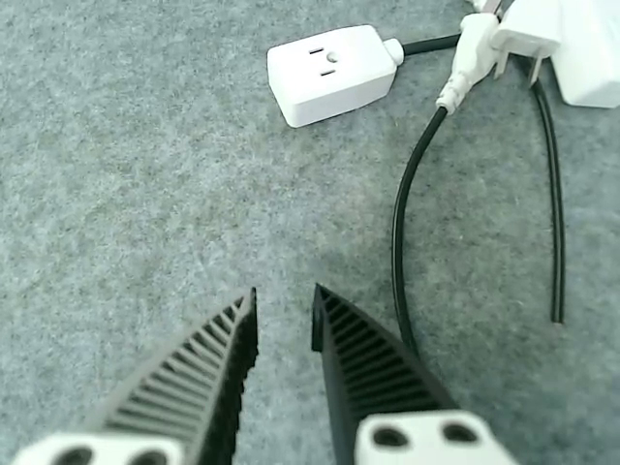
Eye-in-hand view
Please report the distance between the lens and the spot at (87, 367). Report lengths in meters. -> The spot at (87, 367) is at a depth of 0.182 meters.
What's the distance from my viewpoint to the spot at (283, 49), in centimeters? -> From the lens, the spot at (283, 49) is about 18.3 centimeters away.
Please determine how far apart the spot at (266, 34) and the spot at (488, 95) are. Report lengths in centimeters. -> The distance separating the spot at (266, 34) and the spot at (488, 95) is roughly 11.0 centimeters.
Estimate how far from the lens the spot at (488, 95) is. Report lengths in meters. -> The spot at (488, 95) has a depth from the camera of 0.187 meters.
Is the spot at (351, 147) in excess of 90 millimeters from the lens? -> yes
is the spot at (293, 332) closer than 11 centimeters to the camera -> no
